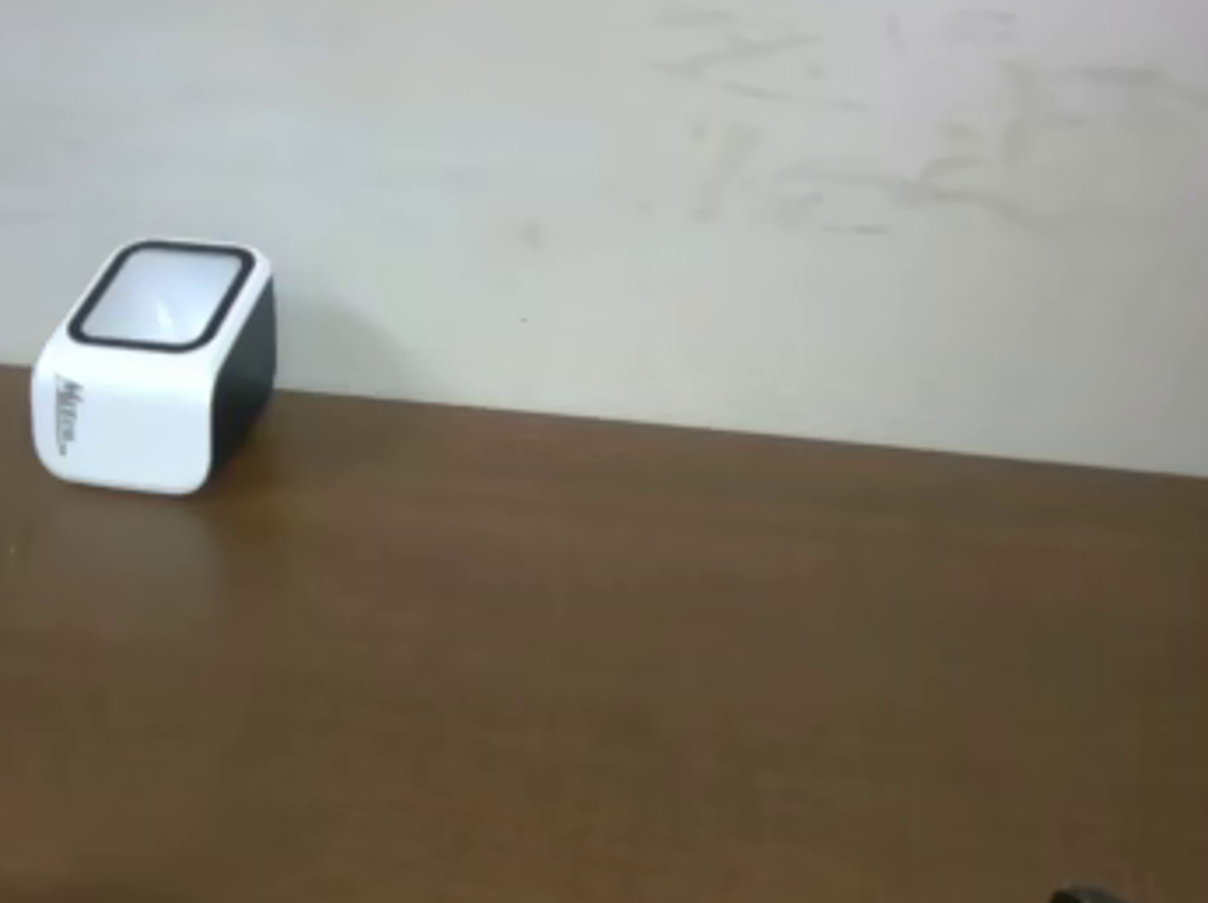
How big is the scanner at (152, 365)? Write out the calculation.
Real size ~ 11.6 cm
Opposite edges: (40, 355), (273, 376)
Size in the image = sqrt((273 - 40)**2 + (376 - 355)**2) = 234 px
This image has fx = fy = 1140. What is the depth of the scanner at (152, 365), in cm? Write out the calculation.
Distance from the camera = focal length * real size / size in the image = 1140 * 11.6 / 234 = 56.5 cm
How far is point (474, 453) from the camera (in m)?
0.598
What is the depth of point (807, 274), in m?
0.584
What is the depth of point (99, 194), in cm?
62.8
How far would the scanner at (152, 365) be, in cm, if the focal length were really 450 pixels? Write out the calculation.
Distance from the camera = focal length * real size / size in the image = 450 * 11.6 / 234 = 22.3 cm
